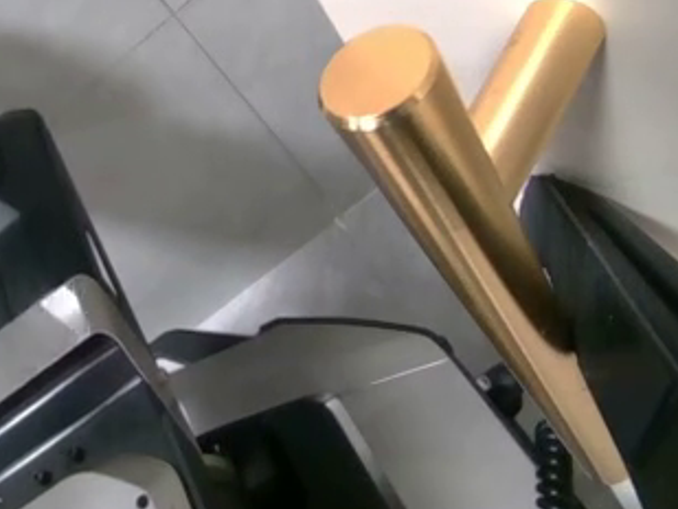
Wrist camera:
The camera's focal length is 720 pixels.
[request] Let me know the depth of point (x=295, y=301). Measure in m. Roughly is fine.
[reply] 0.97 m
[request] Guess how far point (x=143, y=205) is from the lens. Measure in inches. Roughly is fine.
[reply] 30 in
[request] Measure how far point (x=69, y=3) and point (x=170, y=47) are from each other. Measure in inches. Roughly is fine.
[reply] 4 in
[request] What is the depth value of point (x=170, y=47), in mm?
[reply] 645 mm
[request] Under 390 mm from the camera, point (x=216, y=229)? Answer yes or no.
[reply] No
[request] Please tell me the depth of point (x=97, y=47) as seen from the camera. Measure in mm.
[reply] 628 mm
